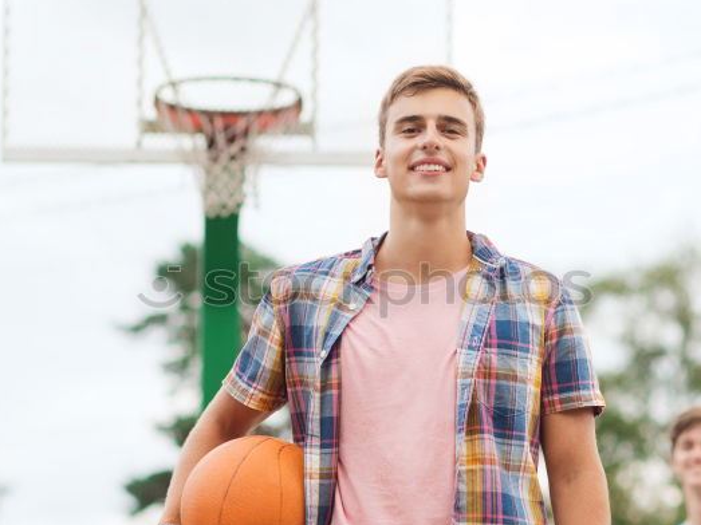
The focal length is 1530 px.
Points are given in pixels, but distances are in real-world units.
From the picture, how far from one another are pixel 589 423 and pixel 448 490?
0.34 meters

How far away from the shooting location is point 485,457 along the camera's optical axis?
2851 millimetres

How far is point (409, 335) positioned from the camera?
117 inches

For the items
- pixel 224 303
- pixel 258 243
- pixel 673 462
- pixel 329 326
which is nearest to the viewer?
pixel 329 326

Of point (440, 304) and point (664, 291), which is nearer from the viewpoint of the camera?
point (440, 304)

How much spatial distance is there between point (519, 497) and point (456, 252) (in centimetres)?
52

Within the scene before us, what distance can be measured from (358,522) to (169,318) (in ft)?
80.9

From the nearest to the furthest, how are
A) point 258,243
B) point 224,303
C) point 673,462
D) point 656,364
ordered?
point 673,462 < point 224,303 < point 258,243 < point 656,364

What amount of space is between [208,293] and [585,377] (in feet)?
14.9

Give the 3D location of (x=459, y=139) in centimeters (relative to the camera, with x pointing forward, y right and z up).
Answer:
(305, 22, 24)

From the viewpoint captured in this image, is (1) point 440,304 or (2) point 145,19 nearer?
(1) point 440,304

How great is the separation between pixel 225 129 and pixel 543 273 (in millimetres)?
5057

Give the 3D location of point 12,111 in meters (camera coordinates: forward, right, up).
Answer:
(7.99, -1.76, 0.78)

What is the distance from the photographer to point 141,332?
27642 millimetres

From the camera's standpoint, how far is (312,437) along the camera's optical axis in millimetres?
2966

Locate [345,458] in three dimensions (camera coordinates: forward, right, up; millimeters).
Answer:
(2945, -10, -379)

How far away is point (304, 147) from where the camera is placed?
798 cm

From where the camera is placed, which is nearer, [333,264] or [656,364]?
[333,264]

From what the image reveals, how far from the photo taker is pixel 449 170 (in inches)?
119

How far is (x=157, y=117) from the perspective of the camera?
26.8 feet

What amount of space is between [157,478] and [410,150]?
23751mm

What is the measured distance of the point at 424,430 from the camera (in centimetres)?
290

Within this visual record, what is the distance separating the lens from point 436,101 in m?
3.07
